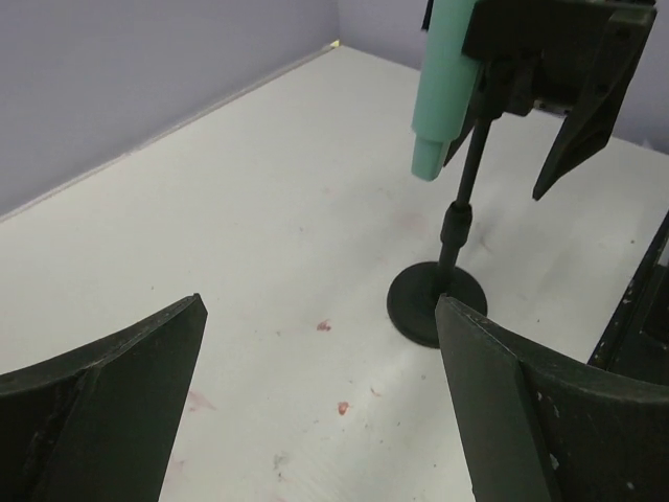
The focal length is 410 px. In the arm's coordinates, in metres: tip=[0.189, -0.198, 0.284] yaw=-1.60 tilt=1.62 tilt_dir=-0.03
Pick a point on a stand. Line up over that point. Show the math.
Stand: at (414, 293)
Going straight down, the gripper lands at: (345, 492)
Error right in the picture ~ 0.080 m
Error up in the picture ~ 0.193 m
Picture right, in the arm's axes = (cos(yaw), sin(yaw)) = (cos(-1.60), sin(-1.60)) = (-0.029, -1.000)
Picture up, in the arm's axes = (-sin(yaw), cos(yaw)) = (1.000, -0.029)
Move = error right * picture right + error up * picture up = 0.080 * (-0.029, -1.000) + 0.193 * (1.000, -0.029) = (0.191, -0.086) m
Target = tip + move = (0.189, -0.198) + (0.191, -0.086) = (0.380, -0.284) m
Distance to move = sqrt(0.191**2 + (-0.086)**2) = 0.209 m
Lined up already (within 0.02 m)? 0.209 >= 0.02, so no
